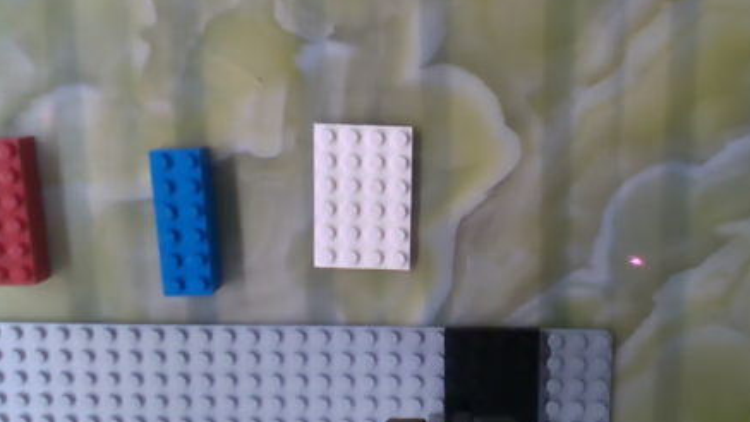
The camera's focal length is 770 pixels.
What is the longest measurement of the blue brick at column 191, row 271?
about 4.8 centimetres
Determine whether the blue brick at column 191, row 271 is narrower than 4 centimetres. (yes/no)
yes
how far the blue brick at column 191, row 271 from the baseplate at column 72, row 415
about 7.1 centimetres
